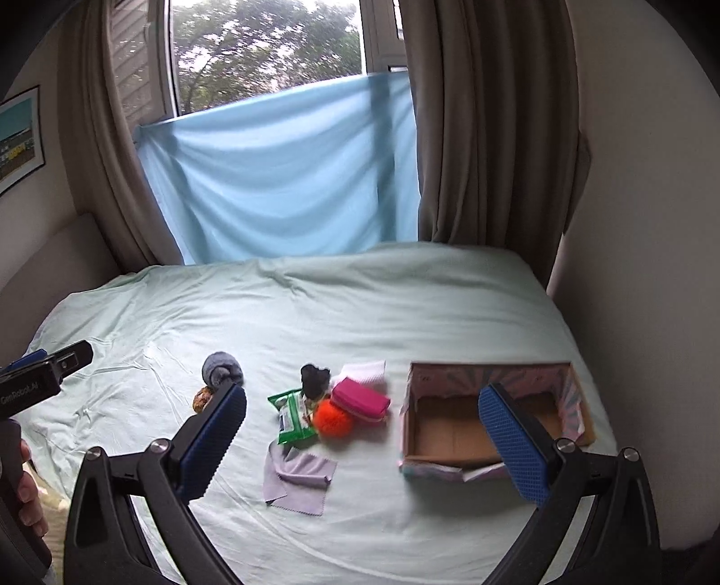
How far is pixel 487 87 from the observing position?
21.55 inches

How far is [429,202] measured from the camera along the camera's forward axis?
0.789 meters

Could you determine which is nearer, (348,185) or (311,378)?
(311,378)

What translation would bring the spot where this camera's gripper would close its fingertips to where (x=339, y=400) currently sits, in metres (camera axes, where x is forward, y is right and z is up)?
(0.321, -0.038, -0.123)

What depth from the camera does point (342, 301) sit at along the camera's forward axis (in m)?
0.726

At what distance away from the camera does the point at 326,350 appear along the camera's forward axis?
23.96 inches

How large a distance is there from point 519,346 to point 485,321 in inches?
4.23

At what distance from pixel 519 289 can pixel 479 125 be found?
0.483m

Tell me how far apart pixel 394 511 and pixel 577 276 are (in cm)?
83.9

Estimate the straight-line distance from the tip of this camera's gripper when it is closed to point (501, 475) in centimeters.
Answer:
36.3

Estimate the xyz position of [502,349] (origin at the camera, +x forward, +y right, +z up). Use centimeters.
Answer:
(54.2, 30.8, -9.4)

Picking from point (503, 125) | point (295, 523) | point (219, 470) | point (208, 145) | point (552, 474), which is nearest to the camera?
point (552, 474)

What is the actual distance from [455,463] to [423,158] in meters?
0.761

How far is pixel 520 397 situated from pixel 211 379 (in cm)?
61.6

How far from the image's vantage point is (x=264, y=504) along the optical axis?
0.353 m

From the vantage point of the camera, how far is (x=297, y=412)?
46.4 cm

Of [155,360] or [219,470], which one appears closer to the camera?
[219,470]

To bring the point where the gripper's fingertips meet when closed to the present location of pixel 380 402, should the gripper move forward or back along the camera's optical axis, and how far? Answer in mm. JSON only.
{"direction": "forward", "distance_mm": 324}

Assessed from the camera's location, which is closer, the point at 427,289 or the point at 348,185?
the point at 427,289

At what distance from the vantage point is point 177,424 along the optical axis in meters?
0.467

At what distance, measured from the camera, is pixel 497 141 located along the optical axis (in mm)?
657

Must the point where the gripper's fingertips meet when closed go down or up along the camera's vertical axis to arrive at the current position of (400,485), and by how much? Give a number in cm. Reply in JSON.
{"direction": "down", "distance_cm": 24.8}

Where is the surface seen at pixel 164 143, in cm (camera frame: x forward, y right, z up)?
(83.5, -87.4, 72.8)

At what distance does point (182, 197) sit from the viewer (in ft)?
3.318

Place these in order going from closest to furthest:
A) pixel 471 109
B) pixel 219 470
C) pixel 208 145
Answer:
1. pixel 219 470
2. pixel 471 109
3. pixel 208 145

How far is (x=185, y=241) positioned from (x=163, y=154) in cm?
46.8

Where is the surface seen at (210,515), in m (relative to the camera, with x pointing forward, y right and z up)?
(0.325, -0.264, -0.366)
